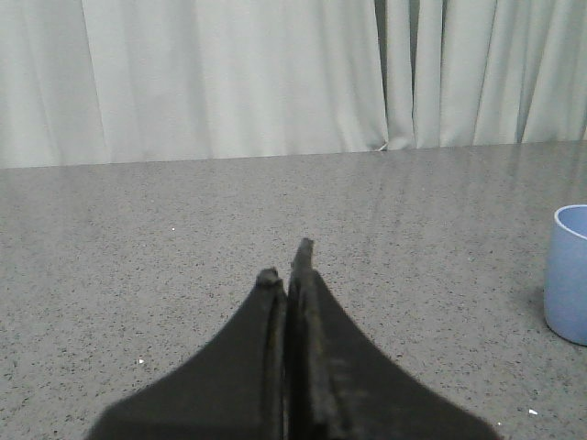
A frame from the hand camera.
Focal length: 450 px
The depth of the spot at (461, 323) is 0.42 meters.
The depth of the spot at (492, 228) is 0.59 meters.
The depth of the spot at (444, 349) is 0.39 meters.
